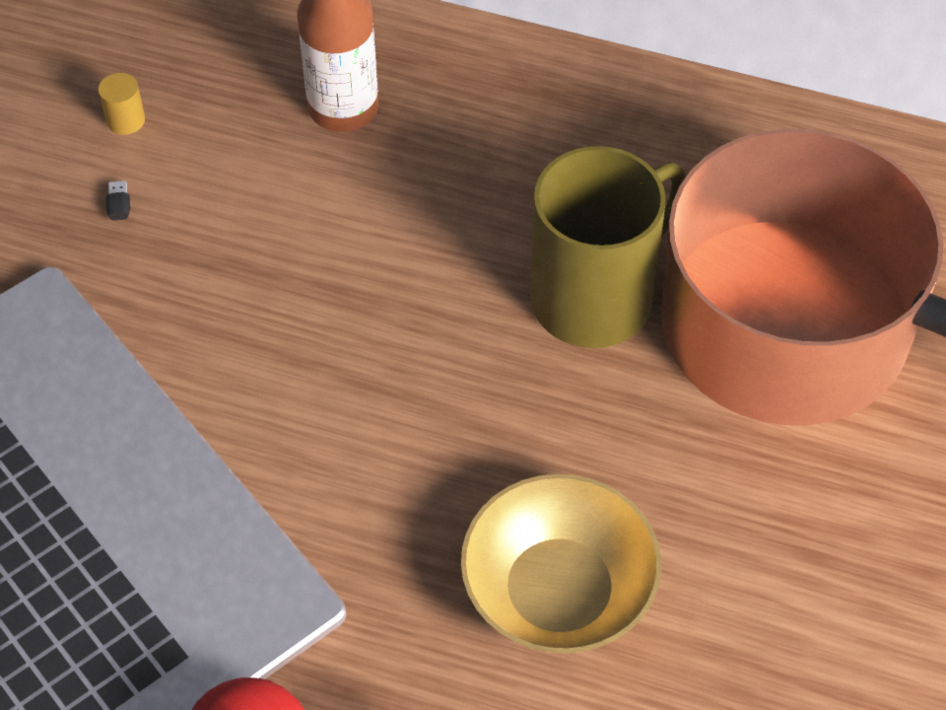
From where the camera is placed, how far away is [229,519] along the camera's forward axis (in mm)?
1168

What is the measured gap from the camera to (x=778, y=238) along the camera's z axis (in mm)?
1297

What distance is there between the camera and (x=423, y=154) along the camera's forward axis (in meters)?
1.344

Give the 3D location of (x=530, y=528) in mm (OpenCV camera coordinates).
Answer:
(35, 106, 1166)

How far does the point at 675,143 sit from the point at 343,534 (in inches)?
15.17

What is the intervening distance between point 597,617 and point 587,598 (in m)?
0.014

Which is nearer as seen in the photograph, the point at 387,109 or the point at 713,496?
the point at 713,496

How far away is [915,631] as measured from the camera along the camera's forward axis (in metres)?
1.138

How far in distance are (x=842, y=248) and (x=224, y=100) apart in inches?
17.79

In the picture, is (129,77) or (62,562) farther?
(129,77)

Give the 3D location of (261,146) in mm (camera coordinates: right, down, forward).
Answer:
(-150, -148, 1349)

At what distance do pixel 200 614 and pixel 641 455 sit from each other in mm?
294

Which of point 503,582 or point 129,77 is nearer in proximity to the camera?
point 503,582

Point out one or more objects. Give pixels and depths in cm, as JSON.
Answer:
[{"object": "mug", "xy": [598, 213], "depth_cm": 126.0}, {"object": "USB stick", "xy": [117, 201], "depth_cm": 130.8}]

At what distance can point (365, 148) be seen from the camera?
1.347 m

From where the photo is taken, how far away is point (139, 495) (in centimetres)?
117.8

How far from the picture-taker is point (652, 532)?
1136mm

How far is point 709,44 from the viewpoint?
104.15 inches
